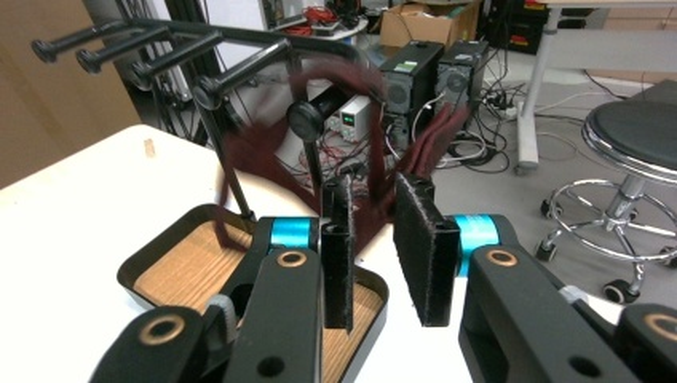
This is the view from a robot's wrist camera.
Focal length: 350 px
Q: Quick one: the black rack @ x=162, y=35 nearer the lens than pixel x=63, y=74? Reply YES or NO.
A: YES
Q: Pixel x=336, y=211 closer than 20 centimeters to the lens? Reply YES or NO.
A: YES
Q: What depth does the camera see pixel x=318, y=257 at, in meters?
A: 0.066 meters
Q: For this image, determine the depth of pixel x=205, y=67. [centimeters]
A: 118.2 centimeters
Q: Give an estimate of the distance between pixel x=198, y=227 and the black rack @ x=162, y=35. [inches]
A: 7.1 inches
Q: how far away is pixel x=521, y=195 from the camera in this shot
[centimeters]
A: 127.1 centimeters
